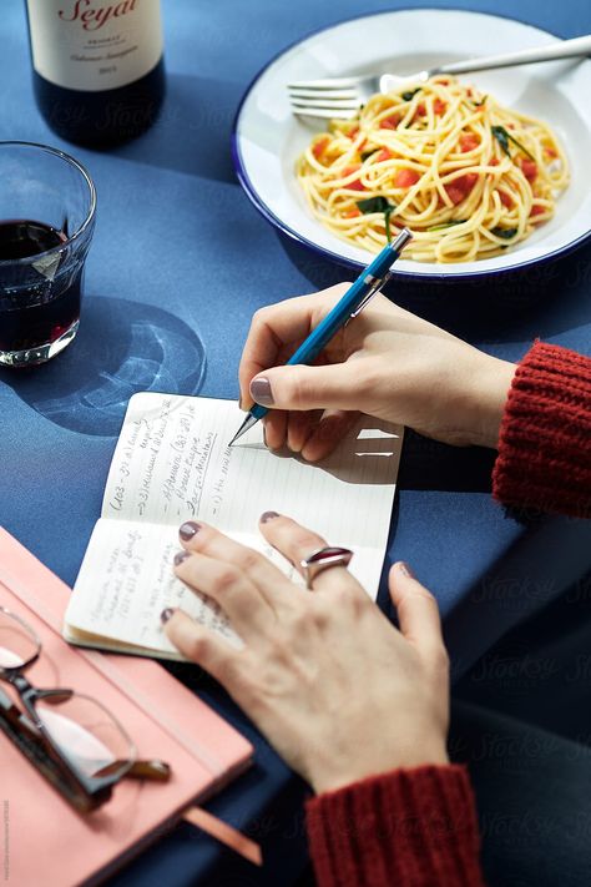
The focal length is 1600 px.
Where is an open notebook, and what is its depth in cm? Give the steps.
Pixel: (223, 498)
Opposite edges: (81, 568), (400, 441)
Apparent size = √((400 − 81)² + (568 − 441)²) = 343 px
True size ≈ 16.0 cm
Distance from the camera = focal length × true size ÷ apparent size = 1600 × 16.0 ÷ 343 = 74.6 cm
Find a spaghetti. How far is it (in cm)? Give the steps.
Pixel: (434, 174)
Opposite edges: (297, 174), (566, 174)
Apparent size = 566 − 297 = 269 px
True size ≈ 14.8 cm
Distance from the camera = focal length × true size ÷ apparent size = 1600 × 14.8 ÷ 269 = 88.0 cm
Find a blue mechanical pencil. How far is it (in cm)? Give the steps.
Pixel: (339, 316)
Opposite edges: (230, 443), (409, 231)
Apparent size = √((409 − 230)² + (443 − 231)²) = 277 px
True size ≈ 13.0 cm
Distance from the camera = focal length × true size ÷ apparent size = 1600 × 13.0 ÷ 277 = 75.1 cm
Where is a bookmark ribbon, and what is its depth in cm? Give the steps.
Pixel: (225, 833)
Opposite edges: (186, 810), (262, 858)
Apparent size = √((262 − 186)² + (858 − 810)²) = 90 px
True size ≈ 3.6 cm
Distance from the camera = focal length × true size ÷ apparent size = 1600 × 3.6 ÷ 90 = 64.0 cm
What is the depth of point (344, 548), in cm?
72.1
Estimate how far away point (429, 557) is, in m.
0.74
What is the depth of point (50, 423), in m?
0.79
